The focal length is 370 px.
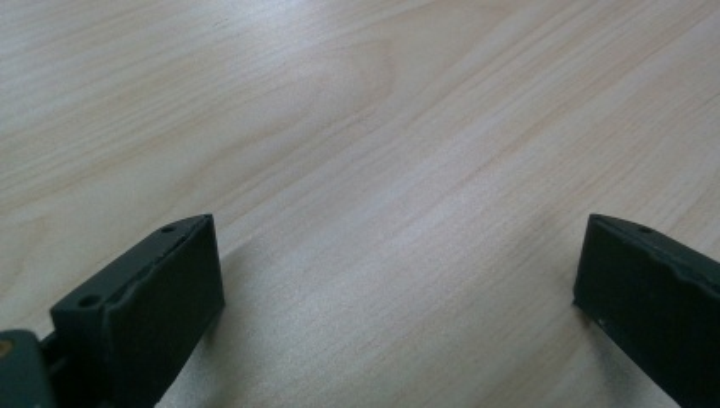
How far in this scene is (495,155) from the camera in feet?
0.399

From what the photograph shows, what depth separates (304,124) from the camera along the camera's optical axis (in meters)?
0.128

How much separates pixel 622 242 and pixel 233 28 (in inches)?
5.89

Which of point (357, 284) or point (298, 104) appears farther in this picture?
point (298, 104)

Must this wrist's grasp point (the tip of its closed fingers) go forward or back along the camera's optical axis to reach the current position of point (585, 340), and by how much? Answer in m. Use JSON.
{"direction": "back", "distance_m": 0.020}

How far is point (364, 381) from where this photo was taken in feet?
0.301

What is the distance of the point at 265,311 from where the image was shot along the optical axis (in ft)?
0.331

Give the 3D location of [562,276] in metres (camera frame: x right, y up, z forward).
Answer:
(0.056, -0.020, 0.102)

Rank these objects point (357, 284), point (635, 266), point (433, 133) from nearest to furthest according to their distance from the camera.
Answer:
point (635, 266) → point (357, 284) → point (433, 133)

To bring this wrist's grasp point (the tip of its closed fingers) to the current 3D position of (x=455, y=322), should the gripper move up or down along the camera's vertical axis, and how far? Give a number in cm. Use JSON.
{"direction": "down", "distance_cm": 2.4}

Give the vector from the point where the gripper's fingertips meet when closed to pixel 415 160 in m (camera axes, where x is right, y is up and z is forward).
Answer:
(0.008, 0.022, 0.007)

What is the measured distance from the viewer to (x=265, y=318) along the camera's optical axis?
0.329 feet

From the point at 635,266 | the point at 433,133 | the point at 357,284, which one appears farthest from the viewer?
the point at 433,133

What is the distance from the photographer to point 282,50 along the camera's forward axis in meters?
0.143

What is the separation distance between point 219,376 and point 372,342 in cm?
4.0

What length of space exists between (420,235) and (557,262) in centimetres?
3.9

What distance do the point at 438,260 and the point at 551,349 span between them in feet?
0.116

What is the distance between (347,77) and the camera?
13.7 centimetres

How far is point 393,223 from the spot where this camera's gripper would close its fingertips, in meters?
0.003

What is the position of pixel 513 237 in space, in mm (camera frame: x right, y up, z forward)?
(45, -10, 108)

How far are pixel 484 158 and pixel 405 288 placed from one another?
51mm

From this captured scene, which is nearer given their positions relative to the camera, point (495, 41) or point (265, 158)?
point (265, 158)

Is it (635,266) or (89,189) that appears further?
(89,189)

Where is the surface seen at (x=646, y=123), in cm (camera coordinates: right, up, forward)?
(9.8, 2.8, 12.5)

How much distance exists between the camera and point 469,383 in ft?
0.297

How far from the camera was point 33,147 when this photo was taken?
0.126m
